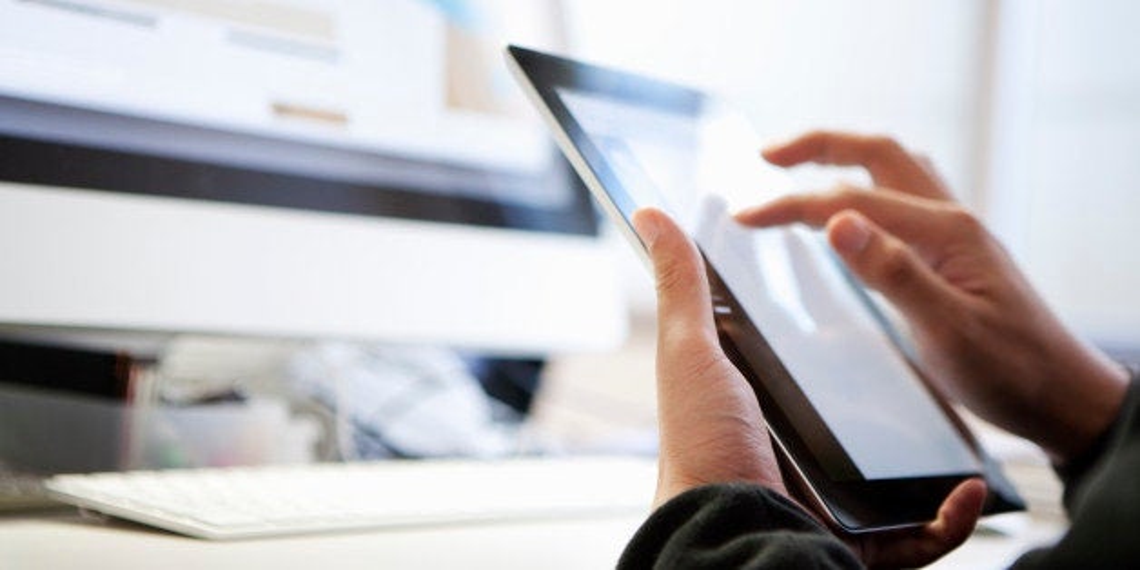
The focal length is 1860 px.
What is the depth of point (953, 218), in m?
0.833
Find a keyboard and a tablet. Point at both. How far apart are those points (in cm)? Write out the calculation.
Keyboard: at (367, 496), depth ≈ 72.0 cm
Tablet: at (768, 296), depth ≈ 72.3 cm
Offset in the image plane ≈ 17.4 cm
Depth offset = 72.3 - 72.0 = 0.3 cm
Straight-line distance = √(offset in the image plane² + depth offset²) = √(17.4² + 0.3²) = 17.4 cm
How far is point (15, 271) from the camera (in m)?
0.740
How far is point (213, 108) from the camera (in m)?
0.788
